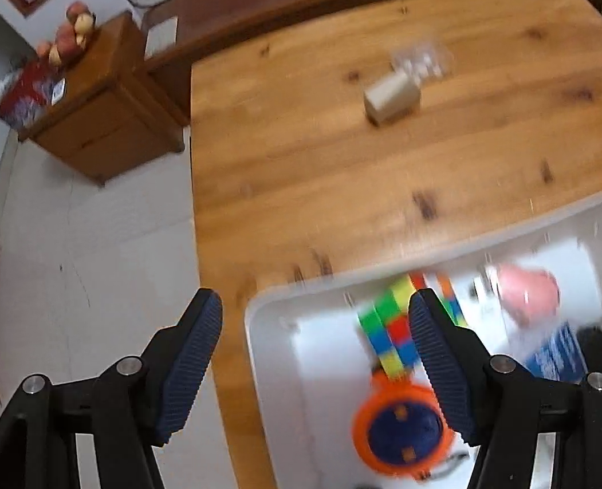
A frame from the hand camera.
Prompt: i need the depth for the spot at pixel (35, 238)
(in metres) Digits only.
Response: 1.404

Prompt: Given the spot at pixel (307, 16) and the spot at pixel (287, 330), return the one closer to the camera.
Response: spot at pixel (287, 330)

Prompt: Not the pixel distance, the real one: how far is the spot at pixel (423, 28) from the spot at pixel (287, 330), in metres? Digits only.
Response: 0.393

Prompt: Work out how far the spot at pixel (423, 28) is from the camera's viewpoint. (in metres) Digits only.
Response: 0.371

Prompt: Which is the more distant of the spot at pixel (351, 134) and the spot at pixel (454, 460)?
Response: spot at pixel (351, 134)

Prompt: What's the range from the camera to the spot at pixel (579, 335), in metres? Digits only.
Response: 0.227

